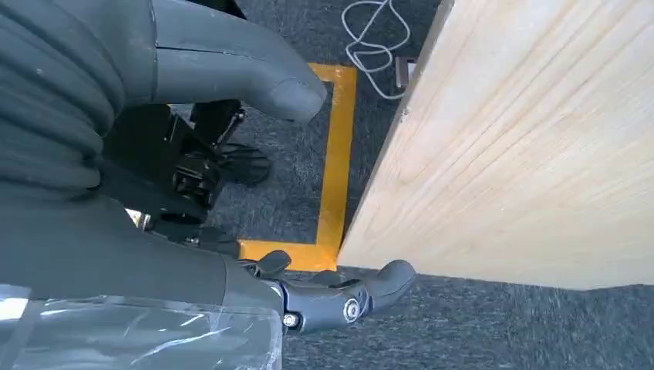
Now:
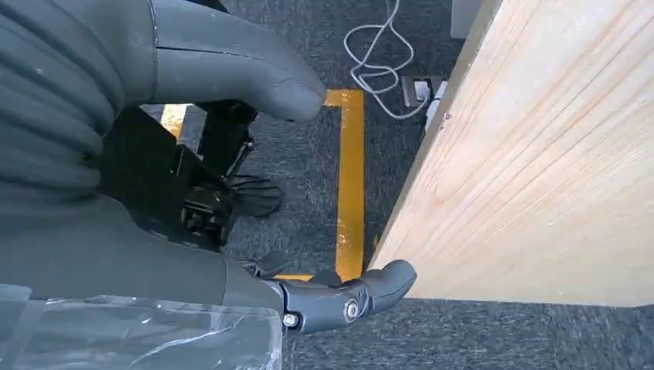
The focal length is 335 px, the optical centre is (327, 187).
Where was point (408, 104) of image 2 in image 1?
[399, 85]
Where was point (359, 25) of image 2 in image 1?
[358, 0]
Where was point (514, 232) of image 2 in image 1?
[471, 215]
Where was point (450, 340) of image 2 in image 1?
[415, 309]
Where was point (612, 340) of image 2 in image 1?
[560, 317]
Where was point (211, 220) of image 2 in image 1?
[200, 185]
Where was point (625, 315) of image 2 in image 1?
[575, 297]
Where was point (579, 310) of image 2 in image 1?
[535, 290]
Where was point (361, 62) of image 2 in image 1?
[357, 38]
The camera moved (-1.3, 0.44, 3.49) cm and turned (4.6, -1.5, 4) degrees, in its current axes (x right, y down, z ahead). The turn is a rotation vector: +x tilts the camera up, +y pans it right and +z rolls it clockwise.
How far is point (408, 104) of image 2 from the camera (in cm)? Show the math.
Match in image 1: (399, 85)
Lens distortion: small
Without the rotation = (399, 85) rotated by (-4.6, 1.5, -4) degrees = (400, 108)
Shift in x = 400 - 408 = -8 px, too small to triangulate
Depth ~ 97.5 cm
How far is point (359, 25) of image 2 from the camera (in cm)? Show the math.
Match in image 1: (358, 0)
Lens distortion: small
Without the rotation = (358, 0) rotated by (-4.6, 1.5, -4) degrees = (354, 32)
Shift in y = 32 - 25 = 7 px, too small to triangulate
Depth ~ 115.1 cm
